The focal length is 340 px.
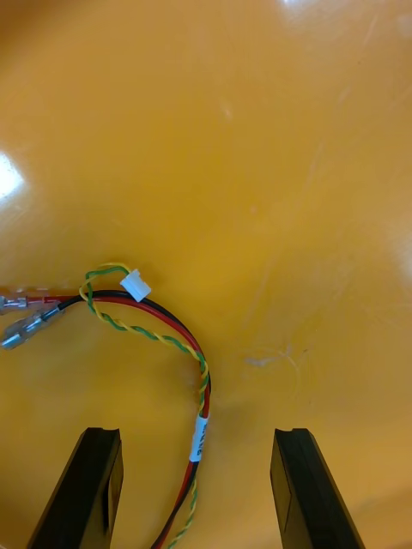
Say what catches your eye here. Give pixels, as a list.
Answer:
- cable (164,330)

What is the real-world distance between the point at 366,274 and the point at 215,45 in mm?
80

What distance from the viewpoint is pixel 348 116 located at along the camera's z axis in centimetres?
8.9

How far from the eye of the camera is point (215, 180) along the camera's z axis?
96mm

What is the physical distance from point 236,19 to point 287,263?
0.217 ft

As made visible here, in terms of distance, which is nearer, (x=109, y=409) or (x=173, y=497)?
(x=109, y=409)

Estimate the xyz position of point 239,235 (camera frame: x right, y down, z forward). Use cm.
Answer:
(1.2, -1.2, 10.2)

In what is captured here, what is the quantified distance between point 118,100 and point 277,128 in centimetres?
4.3

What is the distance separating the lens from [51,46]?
82 mm

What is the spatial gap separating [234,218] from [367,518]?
0.524 feet

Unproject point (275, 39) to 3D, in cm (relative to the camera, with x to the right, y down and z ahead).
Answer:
(1.9, -5.8, 8.2)

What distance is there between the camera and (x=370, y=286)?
0.110 meters

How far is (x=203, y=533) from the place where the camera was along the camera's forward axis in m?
0.161

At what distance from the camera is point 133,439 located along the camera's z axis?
0.135m

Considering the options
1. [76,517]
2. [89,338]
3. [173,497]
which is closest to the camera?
[76,517]

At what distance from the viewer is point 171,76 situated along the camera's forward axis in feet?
0.279

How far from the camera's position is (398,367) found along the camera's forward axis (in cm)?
12.3

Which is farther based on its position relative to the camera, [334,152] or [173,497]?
[173,497]
